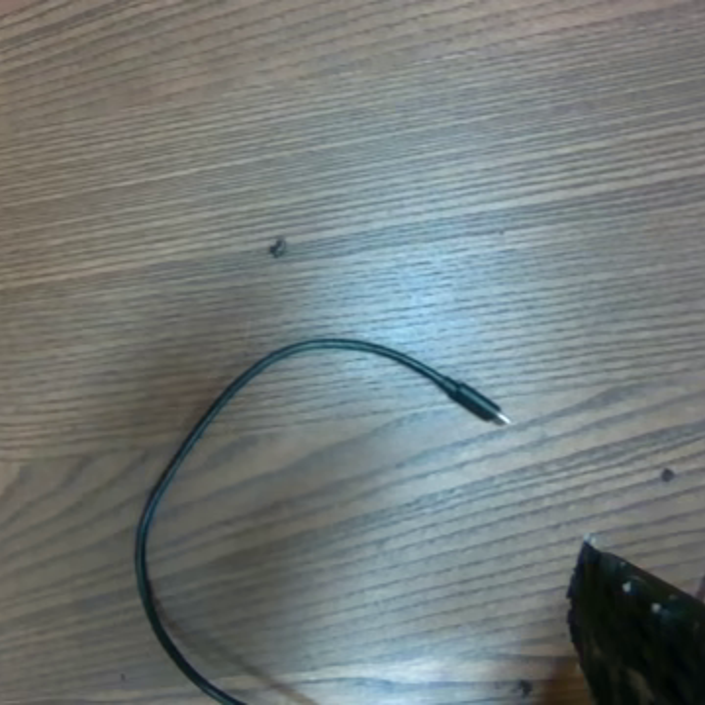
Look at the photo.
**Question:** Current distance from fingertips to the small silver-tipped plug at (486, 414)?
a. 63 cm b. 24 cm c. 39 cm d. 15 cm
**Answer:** b

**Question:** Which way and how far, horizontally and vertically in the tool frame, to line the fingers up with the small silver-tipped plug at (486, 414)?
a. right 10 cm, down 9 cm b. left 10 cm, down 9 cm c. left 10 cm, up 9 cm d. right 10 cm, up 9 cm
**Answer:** a

